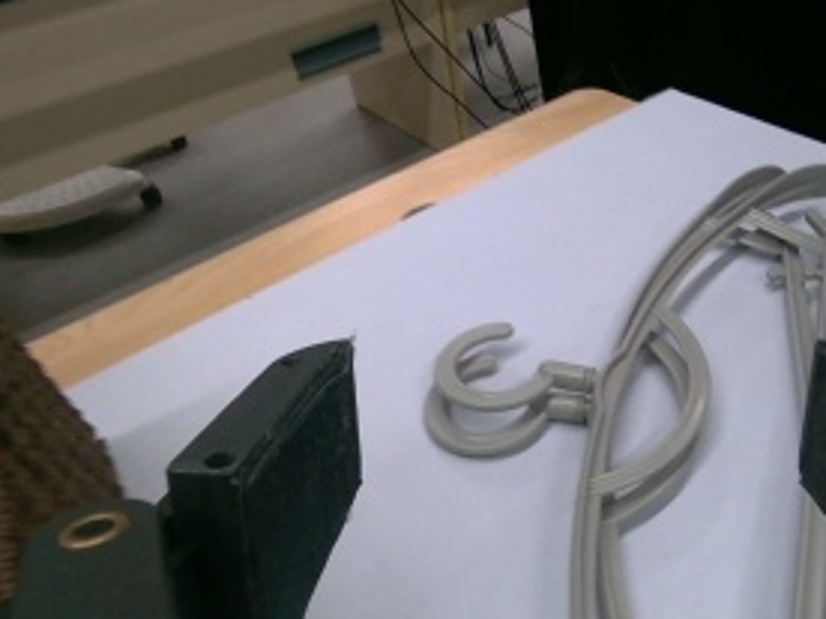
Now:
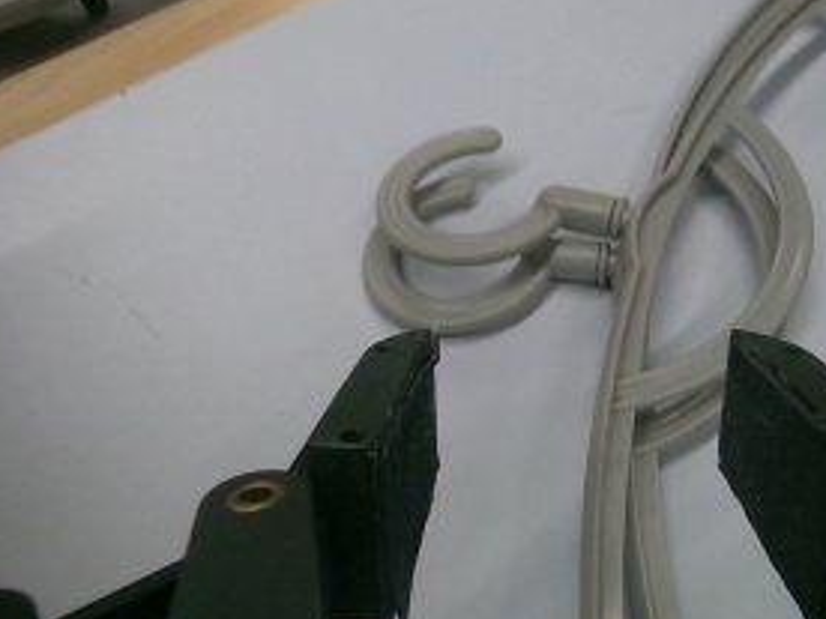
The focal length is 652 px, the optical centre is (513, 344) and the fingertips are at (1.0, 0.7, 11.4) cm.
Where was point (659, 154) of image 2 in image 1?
[616, 336]
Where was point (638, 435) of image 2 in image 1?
[604, 513]
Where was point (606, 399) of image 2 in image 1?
[583, 489]
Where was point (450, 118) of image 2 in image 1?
[480, 316]
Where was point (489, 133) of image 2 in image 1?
[505, 325]
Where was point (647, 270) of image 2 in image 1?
[608, 409]
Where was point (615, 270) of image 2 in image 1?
[588, 412]
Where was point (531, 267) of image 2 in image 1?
[535, 412]
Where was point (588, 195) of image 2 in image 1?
[570, 366]
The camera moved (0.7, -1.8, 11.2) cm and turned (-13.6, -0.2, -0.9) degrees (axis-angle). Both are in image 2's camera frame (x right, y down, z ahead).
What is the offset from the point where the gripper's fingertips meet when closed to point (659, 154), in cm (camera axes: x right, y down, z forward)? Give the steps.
In image 1: (616, 336)
Lens distortion: small
Corrected for the turn = (616, 336) rotated by (13.6, 0.2, 0.9) degrees = (623, 179)
Shift in x = 623 − 659 = -36 px
Pixels from centre = 623 − 513 = 110 px
Depth = (focal length × move right − pixels from centre × move ahead) / shift = (652 × 0.7 − 110 × 11.2) / (-36) = (456.4 − 1232) / (-36) = -775.6 / (-36) = 21.5 cm
Right of the camera = (x − centre x) × depth / focal length = (659 − 513) × 21.5 / 652 = 4.8 cm
Down from the camera = (y − centre y) × depth / focal length = (154 − 344) × 21.5 / 652 = -6.3 cm
From the fingertips = (right, down, depth) − fingertips = (4.8, -6.3, 21.5) − (1.0, 0.7, 11.4) = (3.8, -7.0, 10.1) cm
If I closed now, would that point be between the fingertips? no
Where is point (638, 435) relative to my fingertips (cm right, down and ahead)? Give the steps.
In image 1: (604, 513)
Lens distortion: small
Corrected for the turn = (604, 513) rotated by (13.6, 0.2, 0.9) degrees = (602, 356)
Shift in y = 356 − 435 = -79 px
Pixels from centre = 356 − 344 = 12 px
Depth = (focal length × move down − pixels from centre × move ahead) / shift = (652 × (-1.8) − 12 × 11.2) / (-79) = (-1173.6 − 134.4) / (-79) = -1308 / (-79) = 16.6 cm
Right of the camera = (x − centre x) × depth / focal length = (638 − 513) × 16.6 / 652 = 3.2 cm
Down from the camera = (y − centre y) × depth / focal length = (435 − 344) × 16.6 / 652 = 2.3 cm
From the fingertips = (right, down, depth) − fingertips = (3.2, 2.3, 16.6) − (1.0, 0.7, 11.4) = (2.2, 1.6, 5.2) cm
If I closed now, would that point be between the fingertips? no
